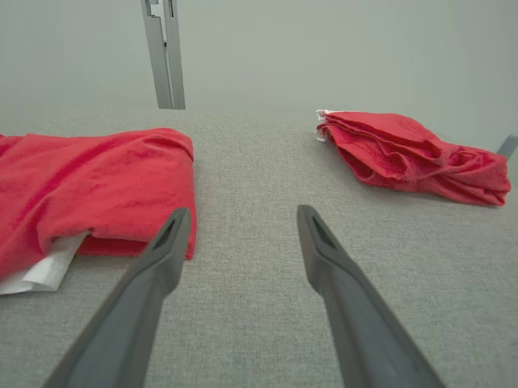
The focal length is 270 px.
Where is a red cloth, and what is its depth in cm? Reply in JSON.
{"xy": [399, 159], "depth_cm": 23.2}
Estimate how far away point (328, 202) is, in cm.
25.3
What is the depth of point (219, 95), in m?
0.724
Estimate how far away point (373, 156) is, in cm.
25.0
